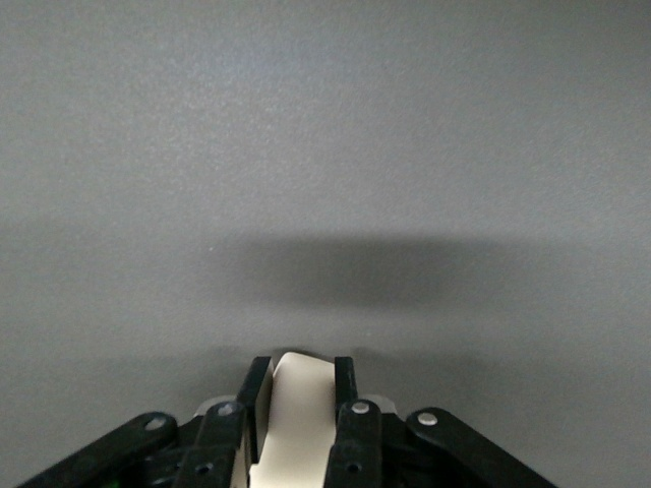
Say the depth of the spot at pixel (x=487, y=194).
Answer: approximately 16.9cm
How far into the scene is the spot at pixel (x=356, y=308), counting from the camera?
Answer: approximately 17.5cm
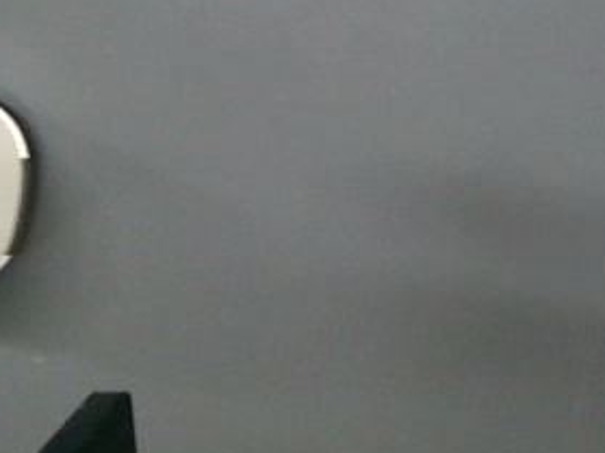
Say the depth of the spot at pixel (x=79, y=191).
Answer: approximately 60.9cm
How far into the scene is the spot at pixel (x=371, y=308), counting from the camera?
Answer: approximately 59.5cm
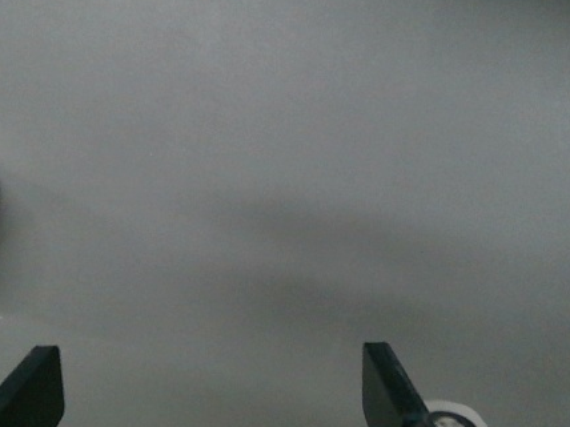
Say the depth of the spot at pixel (x=464, y=186).
Answer: approximately 55.7cm
How far into the scene is the spot at pixel (x=386, y=184), counting from the camera?
Answer: approximately 55.3cm
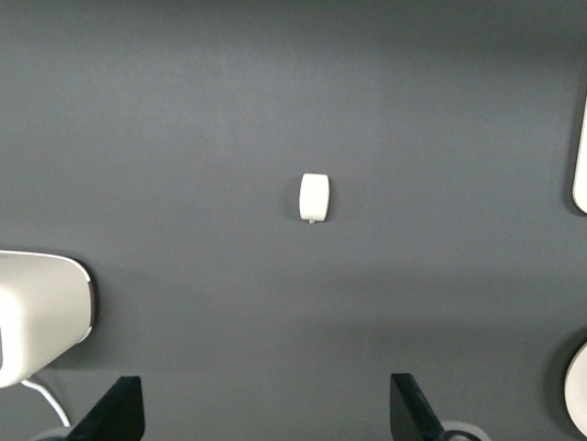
Say the depth of the spot at pixel (x=137, y=64).
Answer: approximately 58.5cm
How far into the scene is the spot at pixel (x=340, y=203), counting from the camera?
Answer: approximately 59.5cm
